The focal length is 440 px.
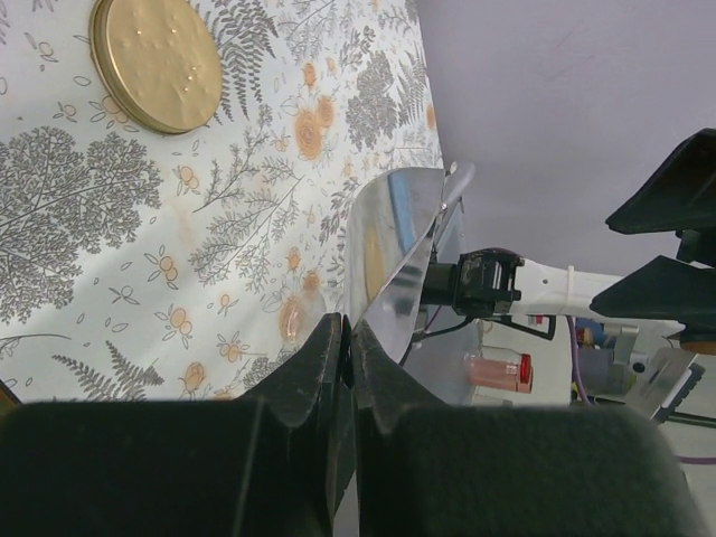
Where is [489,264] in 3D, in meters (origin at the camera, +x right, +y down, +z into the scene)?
(0.185, -0.010, 0.577)

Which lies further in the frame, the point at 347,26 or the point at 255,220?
the point at 347,26

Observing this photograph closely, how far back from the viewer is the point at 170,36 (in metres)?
0.260

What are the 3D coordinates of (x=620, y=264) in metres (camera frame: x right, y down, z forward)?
(0.507, -0.015, 0.813)

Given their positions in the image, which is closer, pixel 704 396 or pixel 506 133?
pixel 506 133

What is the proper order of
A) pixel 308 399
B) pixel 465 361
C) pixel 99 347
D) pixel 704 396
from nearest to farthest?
pixel 308 399, pixel 99 347, pixel 465 361, pixel 704 396

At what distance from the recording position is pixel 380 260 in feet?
0.486

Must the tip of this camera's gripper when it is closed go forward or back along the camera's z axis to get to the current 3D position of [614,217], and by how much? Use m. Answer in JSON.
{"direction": "forward", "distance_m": 0.073}

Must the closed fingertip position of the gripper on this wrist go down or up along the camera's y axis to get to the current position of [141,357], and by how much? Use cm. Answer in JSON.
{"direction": "down", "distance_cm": 3.3}

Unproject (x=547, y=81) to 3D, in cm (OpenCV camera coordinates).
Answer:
(30.7, -29.6, 67.2)

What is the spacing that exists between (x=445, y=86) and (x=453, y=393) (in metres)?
0.581

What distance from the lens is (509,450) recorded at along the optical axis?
3.1 centimetres

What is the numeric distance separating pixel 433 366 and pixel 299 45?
0.561 meters

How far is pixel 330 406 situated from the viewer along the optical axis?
7.5 cm

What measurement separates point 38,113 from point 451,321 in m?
0.747

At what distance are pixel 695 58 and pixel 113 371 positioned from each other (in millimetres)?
767

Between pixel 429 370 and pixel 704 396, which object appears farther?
pixel 704 396

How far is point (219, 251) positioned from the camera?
317 mm

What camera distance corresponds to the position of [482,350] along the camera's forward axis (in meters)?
1.024

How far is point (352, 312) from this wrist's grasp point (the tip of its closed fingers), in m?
0.012

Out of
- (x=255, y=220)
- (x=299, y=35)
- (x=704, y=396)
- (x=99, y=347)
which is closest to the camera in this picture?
(x=99, y=347)

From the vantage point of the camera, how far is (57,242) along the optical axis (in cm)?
21.9

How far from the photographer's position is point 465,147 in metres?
0.795

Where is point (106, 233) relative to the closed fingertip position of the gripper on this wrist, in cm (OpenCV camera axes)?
(-13.3, -4.0, 9.2)

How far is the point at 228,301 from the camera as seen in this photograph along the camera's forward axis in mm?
327

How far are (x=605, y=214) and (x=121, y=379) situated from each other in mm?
793

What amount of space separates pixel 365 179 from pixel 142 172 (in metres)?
0.296
